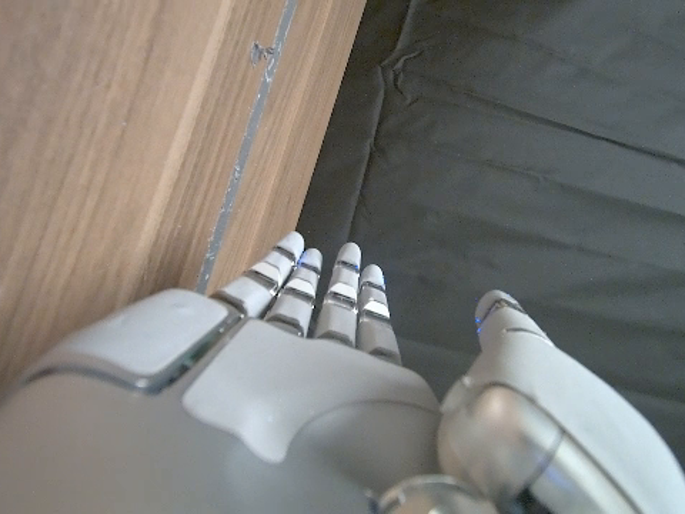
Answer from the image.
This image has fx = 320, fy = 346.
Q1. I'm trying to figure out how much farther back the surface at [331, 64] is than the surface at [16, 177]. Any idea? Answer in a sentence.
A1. The surface at [331, 64] sits 13.0 inches further back.

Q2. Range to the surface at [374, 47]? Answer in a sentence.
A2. The depth is 20.5 inches.

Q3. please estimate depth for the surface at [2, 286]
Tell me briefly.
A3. Somewhere near 4.6 inches.

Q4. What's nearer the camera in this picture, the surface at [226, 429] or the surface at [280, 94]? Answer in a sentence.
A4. The closer one is the surface at [226, 429].

